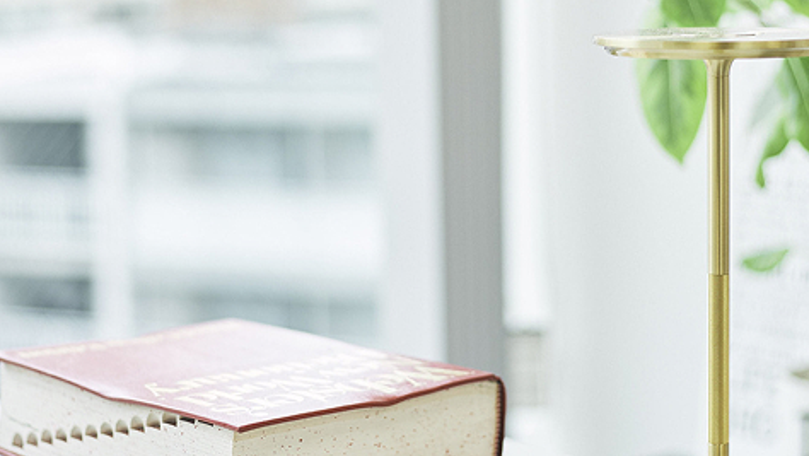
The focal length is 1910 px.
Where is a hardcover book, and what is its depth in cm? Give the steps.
Position in the image: (244, 422)
Edge pixels: (4, 412), (500, 432)
Size in the image = √((500 - 4)² + (432 - 412)²) = 496 px
Physical size ≈ 25.5 cm
Depth = focal length · physical size / size in the image = 1910 · 25.5 / 496 = 98.2 cm
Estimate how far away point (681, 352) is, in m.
2.086
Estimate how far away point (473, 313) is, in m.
2.068
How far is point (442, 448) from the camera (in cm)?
99.1
